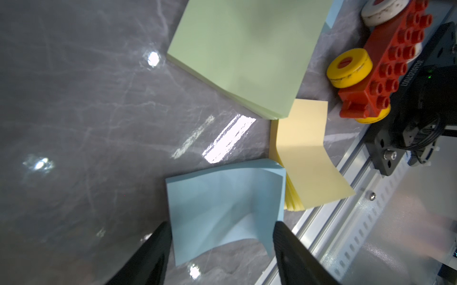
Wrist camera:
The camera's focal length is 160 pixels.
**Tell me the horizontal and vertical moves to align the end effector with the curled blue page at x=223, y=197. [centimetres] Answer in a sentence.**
Lining the jaws up with the curled blue page at x=223, y=197 requires a translation of 0.0 cm to the left and 0.8 cm up.

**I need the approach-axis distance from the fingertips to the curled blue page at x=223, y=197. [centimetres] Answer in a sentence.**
The remaining forward travel before the fingers are even with the curled blue page at x=223, y=197 is 1.6 cm.

